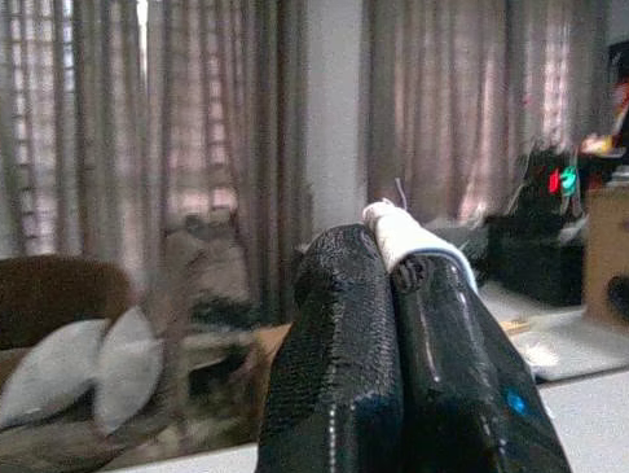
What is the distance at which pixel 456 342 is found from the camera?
0.065 meters

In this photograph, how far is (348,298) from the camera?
7.0 centimetres

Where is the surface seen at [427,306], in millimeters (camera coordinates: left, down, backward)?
(-15, 9, -71)

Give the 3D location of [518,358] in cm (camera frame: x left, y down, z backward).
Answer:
(-2.6, 1.6, -6.8)

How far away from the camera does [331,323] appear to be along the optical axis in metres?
0.066

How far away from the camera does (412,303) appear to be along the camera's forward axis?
0.073 metres

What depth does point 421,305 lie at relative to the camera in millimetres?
72

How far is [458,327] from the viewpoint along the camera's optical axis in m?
0.067

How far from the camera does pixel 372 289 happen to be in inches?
2.87

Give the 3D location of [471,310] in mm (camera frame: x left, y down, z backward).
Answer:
(-21, 10, -71)

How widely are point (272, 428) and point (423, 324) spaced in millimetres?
23

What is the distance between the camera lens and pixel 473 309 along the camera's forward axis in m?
0.071

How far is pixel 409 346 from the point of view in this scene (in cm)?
6.7
